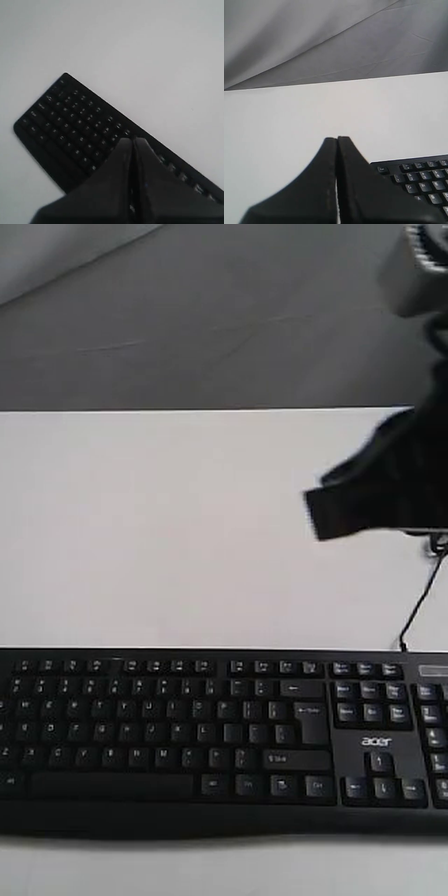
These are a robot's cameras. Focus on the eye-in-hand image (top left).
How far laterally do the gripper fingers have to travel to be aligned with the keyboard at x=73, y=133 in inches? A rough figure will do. That's 4 inches left.
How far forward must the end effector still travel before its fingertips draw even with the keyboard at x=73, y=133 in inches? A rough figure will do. 10 inches from the fingertips.
